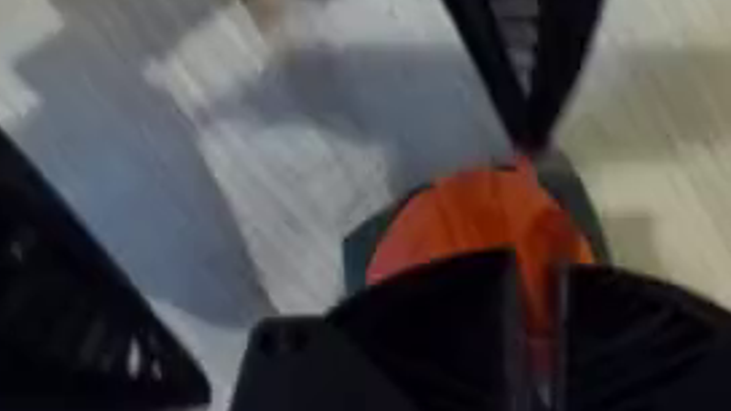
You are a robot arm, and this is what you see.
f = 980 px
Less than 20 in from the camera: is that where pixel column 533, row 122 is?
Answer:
Yes.
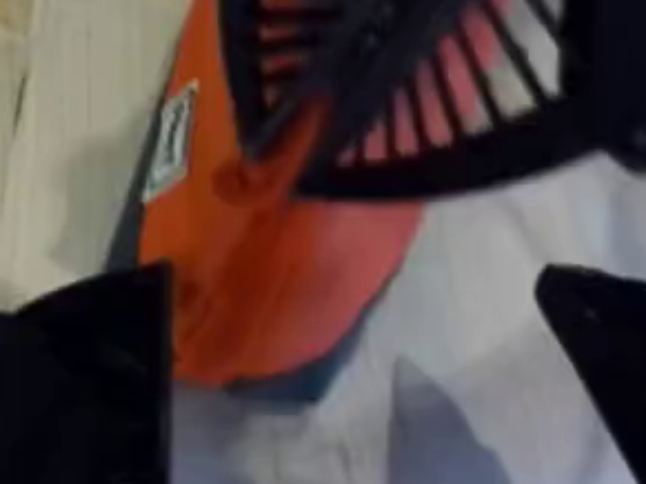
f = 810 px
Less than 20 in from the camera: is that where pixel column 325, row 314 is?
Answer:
Yes.
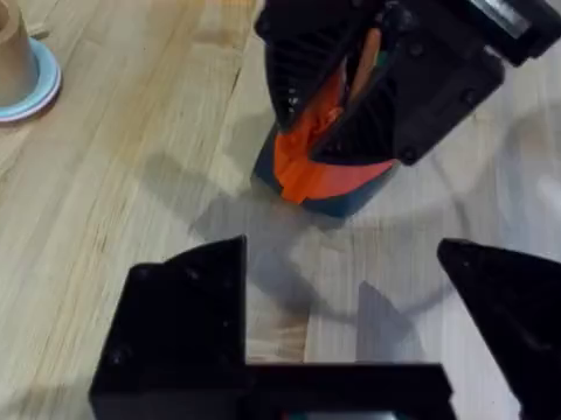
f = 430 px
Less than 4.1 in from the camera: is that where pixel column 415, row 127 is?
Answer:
No.
